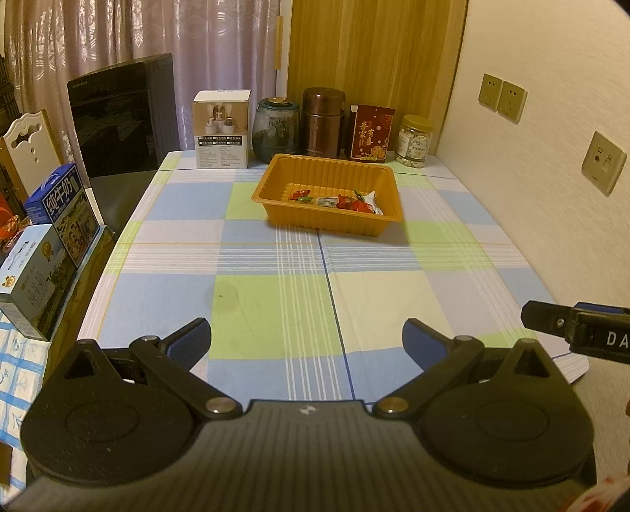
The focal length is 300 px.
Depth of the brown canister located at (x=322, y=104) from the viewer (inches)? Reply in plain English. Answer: The estimated depth of the brown canister located at (x=322, y=104) from the camera is 26.5 in.
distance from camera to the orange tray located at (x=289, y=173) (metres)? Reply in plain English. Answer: From the lens, the orange tray located at (x=289, y=173) is about 0.676 m away.
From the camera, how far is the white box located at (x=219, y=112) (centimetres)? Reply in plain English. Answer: From the viewpoint of this photo, the white box located at (x=219, y=112) is 61.7 cm away.
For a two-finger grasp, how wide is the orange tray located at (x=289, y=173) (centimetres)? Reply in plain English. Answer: Measured across, the orange tray located at (x=289, y=173) comes to 27.4 cm.
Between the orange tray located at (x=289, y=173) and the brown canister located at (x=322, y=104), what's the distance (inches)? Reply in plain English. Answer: distance from the orange tray located at (x=289, y=173) to the brown canister located at (x=322, y=104) is roughly 7.9 in
